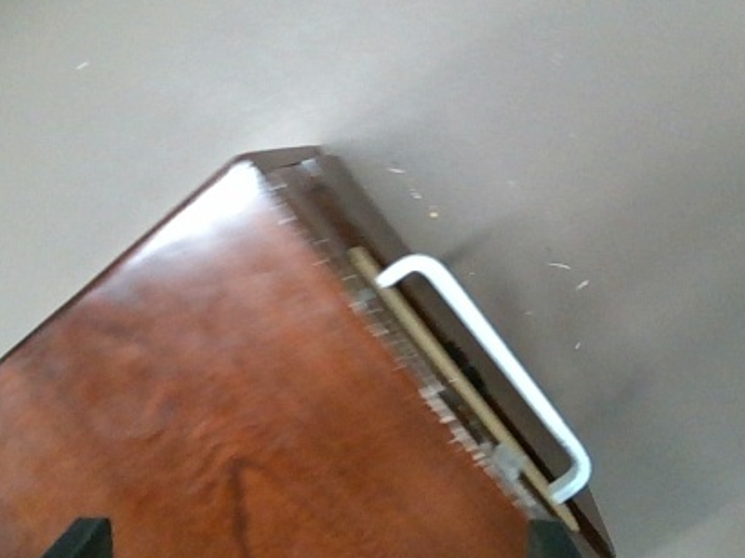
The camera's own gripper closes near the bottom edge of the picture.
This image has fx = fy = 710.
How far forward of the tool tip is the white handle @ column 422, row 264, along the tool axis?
220 millimeters.
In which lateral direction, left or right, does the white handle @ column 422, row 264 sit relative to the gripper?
Right.
